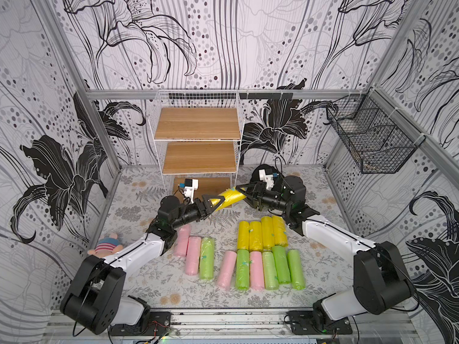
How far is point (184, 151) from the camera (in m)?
0.944
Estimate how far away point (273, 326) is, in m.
0.752
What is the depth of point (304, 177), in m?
1.186
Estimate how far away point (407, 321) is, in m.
0.765
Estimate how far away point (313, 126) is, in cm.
108.8
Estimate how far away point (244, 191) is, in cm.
75.4
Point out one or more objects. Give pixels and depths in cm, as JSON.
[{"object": "metal base rail", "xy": [255, 332], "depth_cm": 74.2}]
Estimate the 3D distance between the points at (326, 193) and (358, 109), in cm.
40.4
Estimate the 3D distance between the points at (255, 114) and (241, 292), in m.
0.772
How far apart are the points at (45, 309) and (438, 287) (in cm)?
125.5
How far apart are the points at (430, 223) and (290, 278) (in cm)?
46.9
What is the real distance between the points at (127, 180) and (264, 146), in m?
0.745
